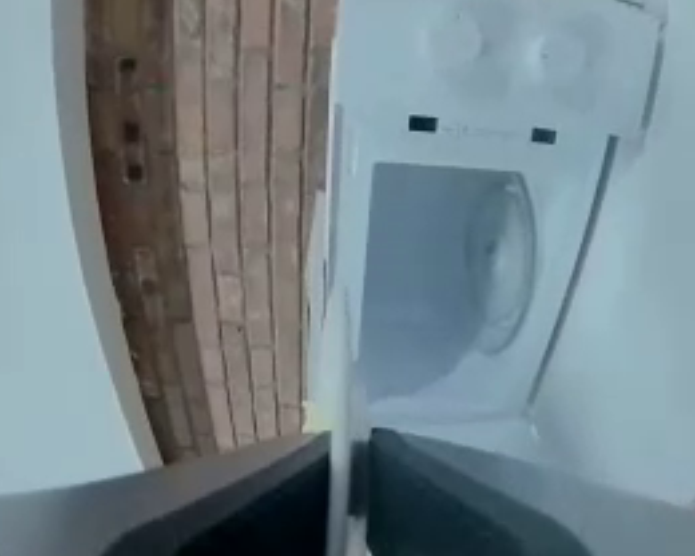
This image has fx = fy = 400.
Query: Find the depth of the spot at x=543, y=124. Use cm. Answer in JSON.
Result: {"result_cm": 28.2}
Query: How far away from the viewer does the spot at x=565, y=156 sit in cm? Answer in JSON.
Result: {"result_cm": 30.3}
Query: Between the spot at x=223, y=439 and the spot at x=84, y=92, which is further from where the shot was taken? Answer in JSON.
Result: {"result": "spot at x=223, y=439"}
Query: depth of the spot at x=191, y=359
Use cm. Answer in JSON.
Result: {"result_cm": 90.3}
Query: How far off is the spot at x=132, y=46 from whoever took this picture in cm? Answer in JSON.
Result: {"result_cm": 58.0}
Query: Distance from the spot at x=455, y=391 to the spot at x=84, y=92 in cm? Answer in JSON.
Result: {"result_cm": 72.9}
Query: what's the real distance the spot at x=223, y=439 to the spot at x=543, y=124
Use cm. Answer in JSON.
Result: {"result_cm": 106.1}
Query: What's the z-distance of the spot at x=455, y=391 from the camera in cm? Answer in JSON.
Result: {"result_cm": 47.9}
